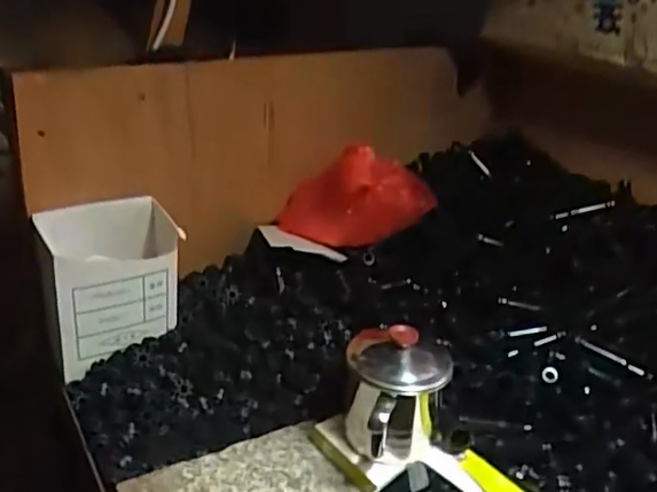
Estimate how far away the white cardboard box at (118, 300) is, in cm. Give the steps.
Edge pixels: (53, 209), (81, 378)
Real size ≈ 16.5 cm
Apparent size = √((81 - 53)² + (378 - 209)²) = 171 px
Focal length ≈ 660 px
Depth = focal length × real size / apparent size = 660 × 16.5 / 171 = 63.7 cm
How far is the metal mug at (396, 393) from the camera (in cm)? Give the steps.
Edge pixels: (396, 324), (396, 463)
Real size ≈ 11.0 cm
Apparent size = 463 - 324 = 139 px
Depth = focal length × real size / apparent size = 660 × 11.0 / 139 = 52.2 cm
